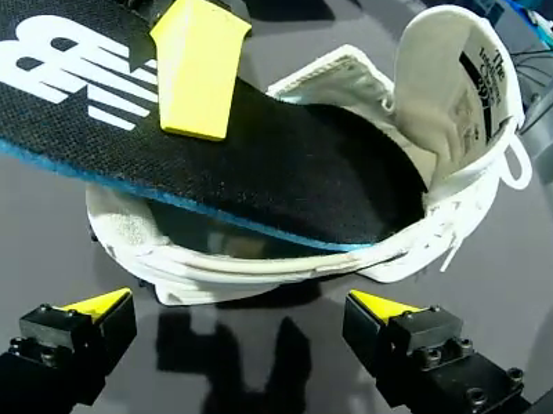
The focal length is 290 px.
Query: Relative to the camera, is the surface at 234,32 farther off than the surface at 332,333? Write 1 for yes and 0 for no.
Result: 0
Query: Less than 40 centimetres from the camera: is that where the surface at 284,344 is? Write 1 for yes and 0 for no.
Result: 1
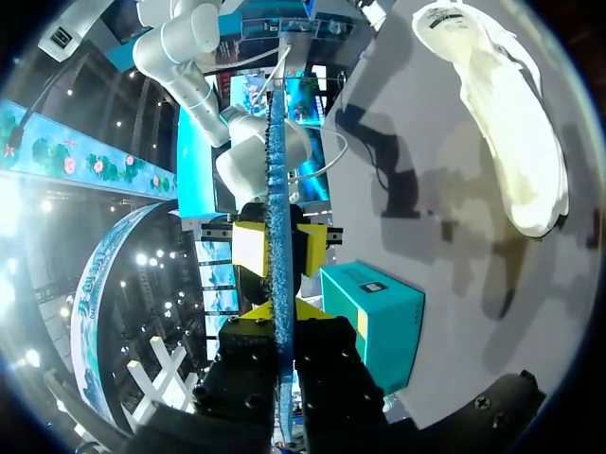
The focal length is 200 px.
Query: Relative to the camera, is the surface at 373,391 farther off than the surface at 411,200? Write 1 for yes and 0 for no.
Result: 0
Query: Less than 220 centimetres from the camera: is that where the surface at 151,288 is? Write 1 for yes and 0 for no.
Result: 0
